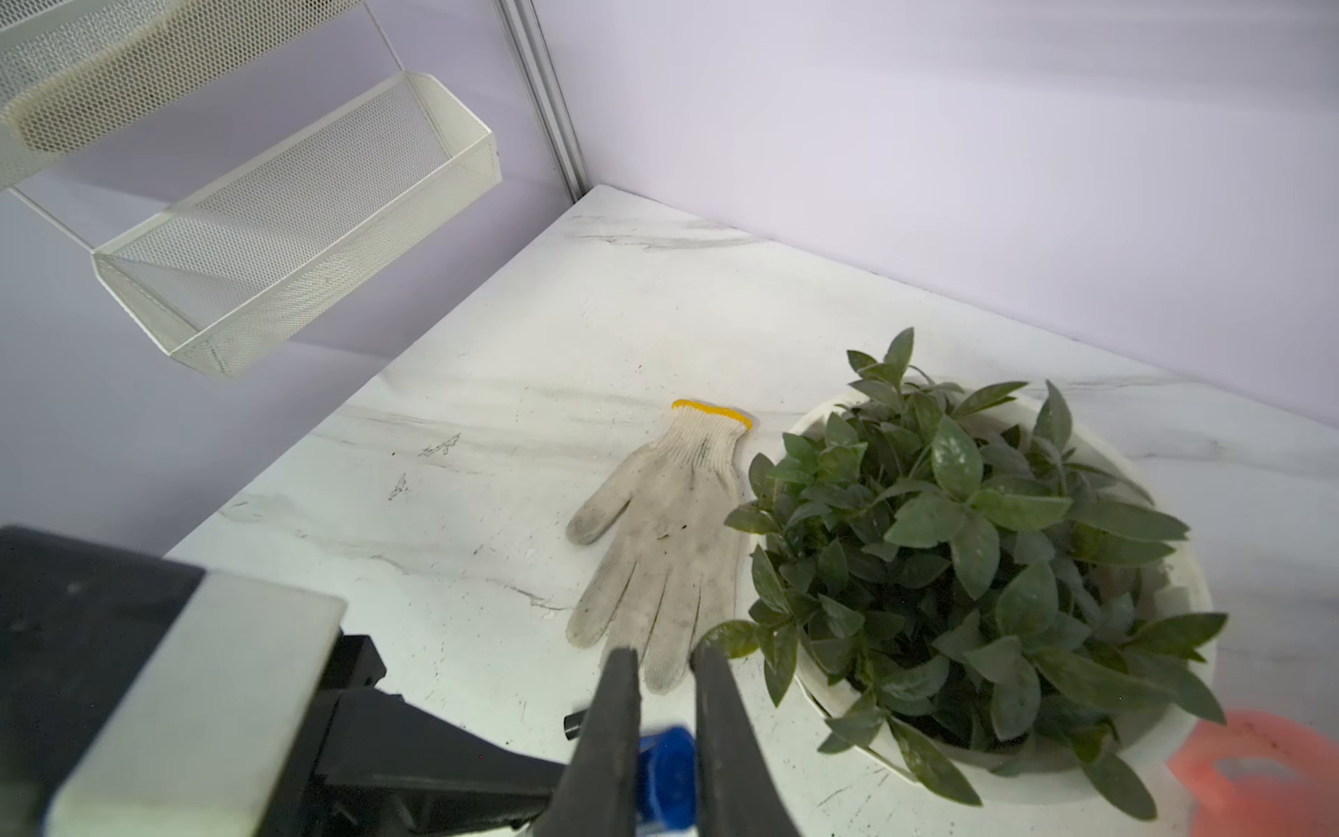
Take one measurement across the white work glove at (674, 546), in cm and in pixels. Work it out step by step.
True span ≈ 14.4 cm
Opposite edges: (569, 539), (740, 551)
Span in the image = √((740 − 569)² + (551 − 539)²) = 171 px
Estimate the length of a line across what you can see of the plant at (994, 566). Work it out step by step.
True span ≈ 13.6 cm
Opposite edges: (915, 774), (1060, 395)
Span in the image = √((1060 − 915)² + (774 − 395)²) = 406 px
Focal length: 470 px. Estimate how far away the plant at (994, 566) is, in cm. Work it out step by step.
Distance from the camera = focal length × true span / span in the image = 470 × 13.6 / 406 = 15.7 cm
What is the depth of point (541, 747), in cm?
32.1
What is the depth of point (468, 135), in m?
0.494
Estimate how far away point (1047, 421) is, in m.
0.184
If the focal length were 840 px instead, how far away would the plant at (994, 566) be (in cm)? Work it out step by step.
Distance from the camera = focal length × true span / span in the image = 840 × 13.6 / 406 = 28.1 cm
